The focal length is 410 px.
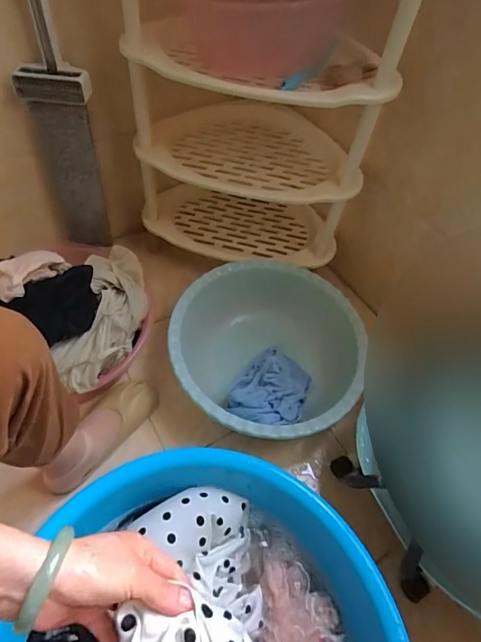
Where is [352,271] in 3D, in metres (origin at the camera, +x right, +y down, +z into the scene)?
(0.283, -0.130, 1.039)

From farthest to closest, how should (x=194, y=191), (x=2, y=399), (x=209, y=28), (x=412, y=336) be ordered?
1. (x=194, y=191)
2. (x=412, y=336)
3. (x=209, y=28)
4. (x=2, y=399)

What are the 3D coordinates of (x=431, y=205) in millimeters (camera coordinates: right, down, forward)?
(364, -224, 774)

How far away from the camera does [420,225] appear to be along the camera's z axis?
32.26 inches

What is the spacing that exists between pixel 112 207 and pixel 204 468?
0.691m

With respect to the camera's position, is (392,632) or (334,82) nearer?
(392,632)

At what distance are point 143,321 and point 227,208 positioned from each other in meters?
0.409

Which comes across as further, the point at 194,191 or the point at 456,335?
the point at 194,191

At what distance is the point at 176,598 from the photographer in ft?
1.128

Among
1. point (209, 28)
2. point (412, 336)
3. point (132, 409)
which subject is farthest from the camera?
point (412, 336)

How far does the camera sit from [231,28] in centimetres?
56.9

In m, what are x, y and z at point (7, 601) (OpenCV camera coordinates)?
(-0.158, 0.188, 0.290)

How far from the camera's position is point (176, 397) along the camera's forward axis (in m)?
0.838

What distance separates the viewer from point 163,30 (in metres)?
0.671

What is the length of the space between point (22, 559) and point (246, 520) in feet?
1.327

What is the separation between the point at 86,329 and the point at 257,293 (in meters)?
0.370

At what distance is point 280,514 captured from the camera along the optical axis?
63.4 centimetres

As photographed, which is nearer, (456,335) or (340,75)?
(340,75)

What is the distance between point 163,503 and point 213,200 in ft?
2.313

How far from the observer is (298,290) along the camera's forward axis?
0.860m

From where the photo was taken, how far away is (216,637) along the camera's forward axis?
0.328 m

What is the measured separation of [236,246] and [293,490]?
1.836 ft

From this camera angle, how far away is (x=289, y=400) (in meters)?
0.780
